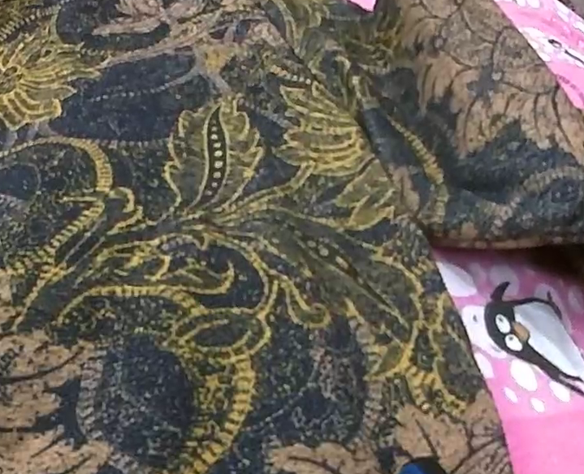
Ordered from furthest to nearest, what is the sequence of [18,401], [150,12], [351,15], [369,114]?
[351,15] → [150,12] → [369,114] → [18,401]

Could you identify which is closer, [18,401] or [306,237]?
[18,401]

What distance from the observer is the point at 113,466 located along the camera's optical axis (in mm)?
92

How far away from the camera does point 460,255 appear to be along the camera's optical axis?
0.589 feet

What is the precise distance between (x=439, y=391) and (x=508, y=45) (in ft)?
0.46

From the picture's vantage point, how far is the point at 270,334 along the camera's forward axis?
129mm

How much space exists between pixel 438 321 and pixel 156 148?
0.11 metres

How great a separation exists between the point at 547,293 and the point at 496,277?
2.7cm

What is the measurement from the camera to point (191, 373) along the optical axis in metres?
0.12

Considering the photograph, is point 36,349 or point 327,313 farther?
point 327,313

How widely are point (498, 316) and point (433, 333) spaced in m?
0.04

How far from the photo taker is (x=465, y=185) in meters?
0.17

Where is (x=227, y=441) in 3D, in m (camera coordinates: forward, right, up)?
(0.104, -0.013, -0.046)

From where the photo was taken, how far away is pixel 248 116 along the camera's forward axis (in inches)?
7.52

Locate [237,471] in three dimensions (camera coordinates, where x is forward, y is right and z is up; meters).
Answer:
(0.099, -0.011, -0.051)

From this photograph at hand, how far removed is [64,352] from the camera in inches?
4.32

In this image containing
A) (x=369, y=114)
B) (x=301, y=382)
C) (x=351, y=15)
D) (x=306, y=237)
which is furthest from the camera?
(x=351, y=15)

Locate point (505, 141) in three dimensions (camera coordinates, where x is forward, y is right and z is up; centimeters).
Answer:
(16.4, 7.7, 3.5)

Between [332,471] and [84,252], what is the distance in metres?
0.09

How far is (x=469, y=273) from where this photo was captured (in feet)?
0.57

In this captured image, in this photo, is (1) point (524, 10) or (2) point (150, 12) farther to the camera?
(1) point (524, 10)

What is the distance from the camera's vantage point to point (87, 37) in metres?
0.21

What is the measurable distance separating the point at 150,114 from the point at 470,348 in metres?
0.14
